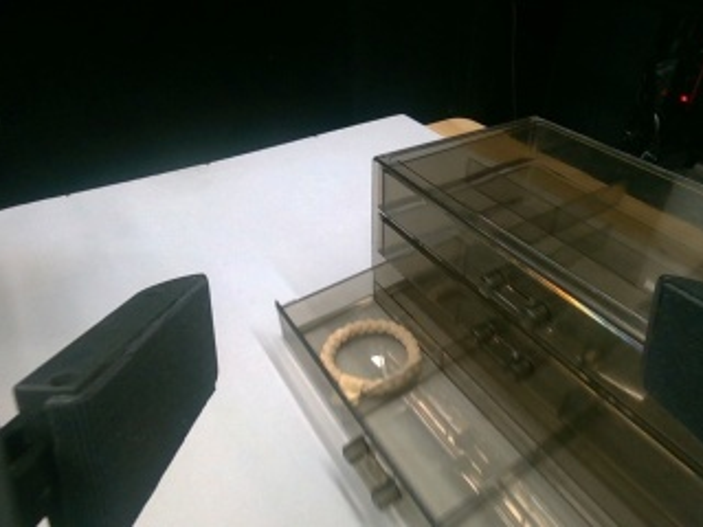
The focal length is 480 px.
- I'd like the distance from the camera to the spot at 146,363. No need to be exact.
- Roughly 7cm
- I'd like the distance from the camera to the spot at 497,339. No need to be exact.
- Roughly 23cm
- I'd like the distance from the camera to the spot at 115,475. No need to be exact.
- Roughly 6cm
